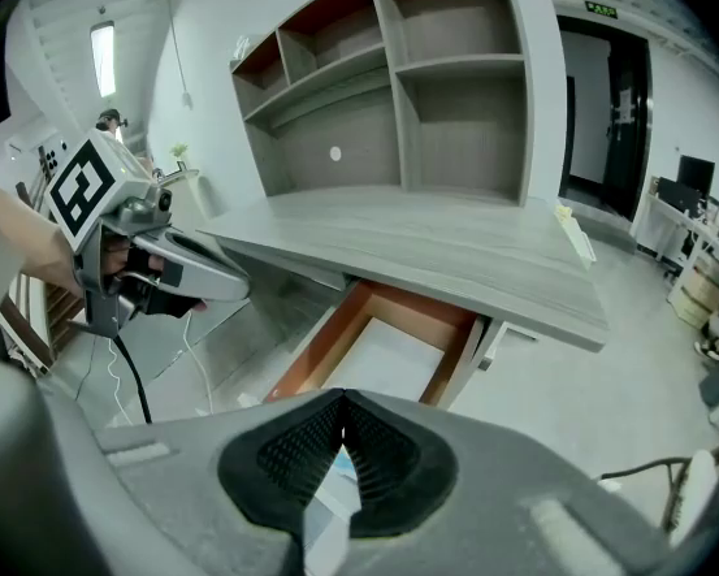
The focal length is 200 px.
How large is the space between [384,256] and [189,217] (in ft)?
5.508

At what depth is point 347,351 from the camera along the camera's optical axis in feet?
0.946

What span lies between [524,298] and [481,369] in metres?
0.817

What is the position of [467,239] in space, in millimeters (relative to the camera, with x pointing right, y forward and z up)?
(128, 216, 58)

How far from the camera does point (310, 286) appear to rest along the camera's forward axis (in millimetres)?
894

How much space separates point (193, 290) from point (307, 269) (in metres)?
0.223

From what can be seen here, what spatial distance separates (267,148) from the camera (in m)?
0.661

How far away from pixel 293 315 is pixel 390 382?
34.84 inches

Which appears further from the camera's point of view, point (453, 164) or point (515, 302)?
point (453, 164)

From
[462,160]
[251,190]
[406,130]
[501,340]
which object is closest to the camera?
[406,130]

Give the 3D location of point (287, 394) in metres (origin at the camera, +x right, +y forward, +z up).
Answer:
(-0.102, 0.251, -0.154)

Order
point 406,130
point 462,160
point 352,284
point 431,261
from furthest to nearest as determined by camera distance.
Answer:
1. point 462,160
2. point 406,130
3. point 352,284
4. point 431,261

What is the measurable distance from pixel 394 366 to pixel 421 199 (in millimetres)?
321

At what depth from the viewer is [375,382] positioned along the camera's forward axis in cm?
23.9

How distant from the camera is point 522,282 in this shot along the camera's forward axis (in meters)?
0.146

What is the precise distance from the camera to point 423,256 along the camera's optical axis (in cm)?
19.7

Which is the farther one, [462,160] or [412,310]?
[462,160]

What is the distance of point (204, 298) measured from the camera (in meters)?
0.134

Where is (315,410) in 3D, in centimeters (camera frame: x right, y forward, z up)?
(-2.0, 7.9, -5.6)

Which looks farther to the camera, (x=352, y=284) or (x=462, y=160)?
(x=462, y=160)

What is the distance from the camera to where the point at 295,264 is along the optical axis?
35.9 cm

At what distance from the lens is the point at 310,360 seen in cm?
26.5

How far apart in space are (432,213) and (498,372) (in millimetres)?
812
